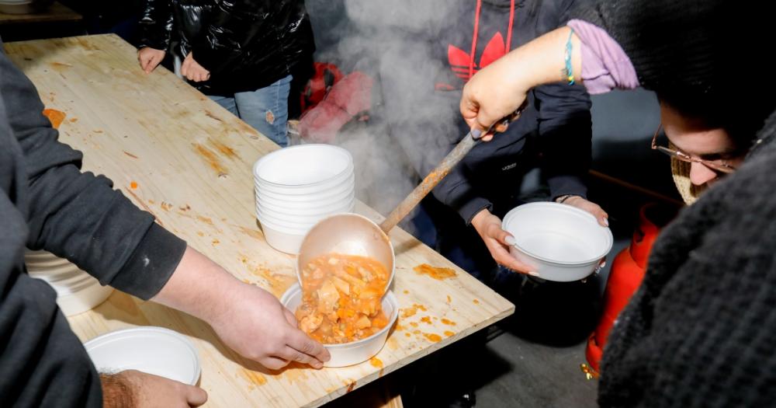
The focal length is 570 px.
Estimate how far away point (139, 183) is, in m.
1.10
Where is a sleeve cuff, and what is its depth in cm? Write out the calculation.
Position in the image: (150, 263)
Edges: (126, 292), (174, 235)
Size in the image = √((174 − 126)² + (292 − 235)²) = 75 px
Actual size ≈ 9.4 cm
Distance = focal length × actual size ÷ size in the image = 570 × 9.4 ÷ 75 = 71.4 cm
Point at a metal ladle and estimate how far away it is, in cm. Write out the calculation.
Position in the image: (368, 230)
Edges: (296, 273), (523, 107)
Size in the image = √((523 − 296)² + (273 − 107)²) = 281 px
Actual size ≈ 44.5 cm
Distance = focal length × actual size ÷ size in the image = 570 × 44.5 ÷ 281 = 90.3 cm
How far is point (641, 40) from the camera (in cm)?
62.5
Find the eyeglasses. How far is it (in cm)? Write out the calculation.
Position in the image: (690, 158)
Edges: (652, 141), (732, 172)
Size in the image = √((732 − 652)² + (172 − 141)²) = 86 px
Actual size ≈ 11.2 cm
Distance = focal length × actual size ÷ size in the image = 570 × 11.2 ÷ 86 = 74.2 cm
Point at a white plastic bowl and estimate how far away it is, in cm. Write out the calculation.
Position in the image: (358, 346)
Edges: (280, 301), (384, 341)
Size in the image = √((384 − 280)² + (341 − 301)²) = 111 px
Actual size ≈ 14.9 cm
Distance = focal length × actual size ÷ size in the image = 570 × 14.9 ÷ 111 = 76.5 cm
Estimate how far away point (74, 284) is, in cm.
78.9
